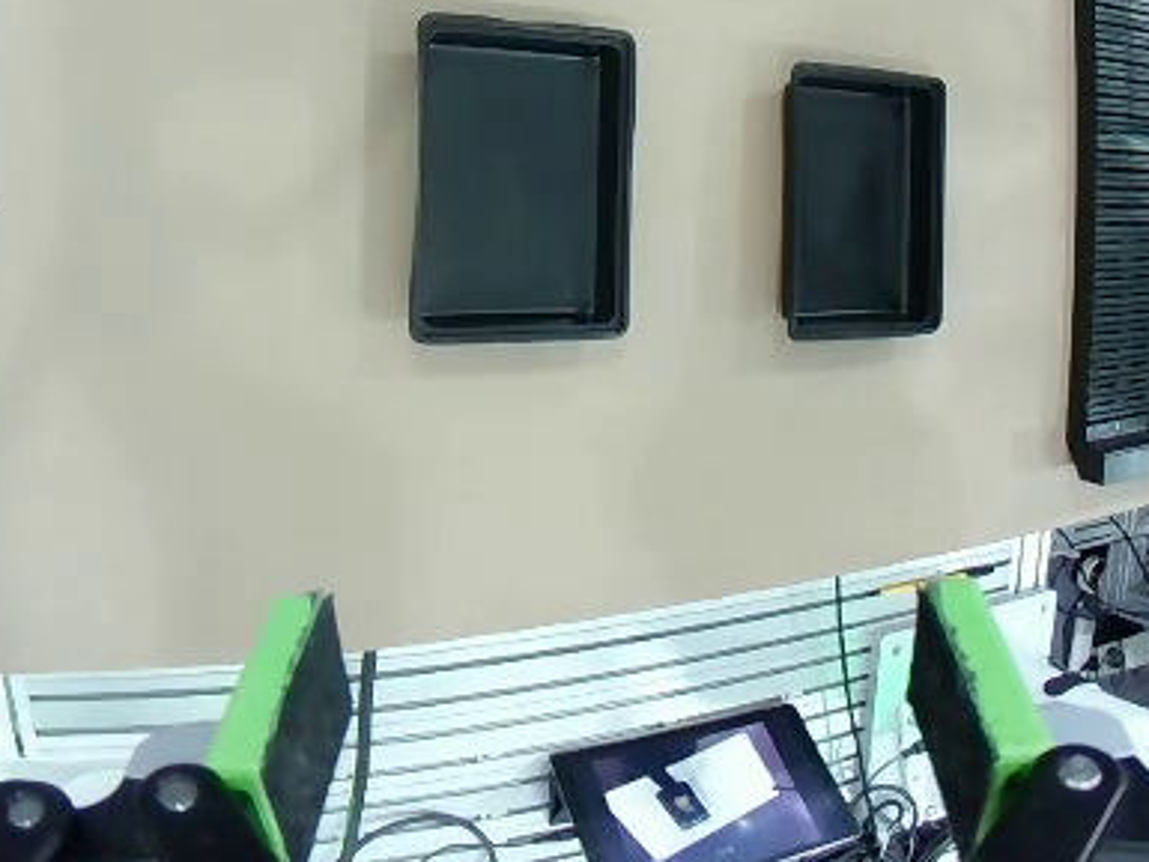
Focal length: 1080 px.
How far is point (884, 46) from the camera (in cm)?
77.0
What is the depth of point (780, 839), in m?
0.826
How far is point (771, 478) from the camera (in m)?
0.758
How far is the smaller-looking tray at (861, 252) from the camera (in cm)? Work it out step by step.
Actual span ~ 18.8 cm
Edge pixels: (861, 336), (866, 71)
Span in the image = sqrt((866 - 861)**2 + (336 - 71)**2) = 265 px
Distance from the camera = focal length * actual span / span in the image = 1080 * 18.8 / 265 = 76.6 cm
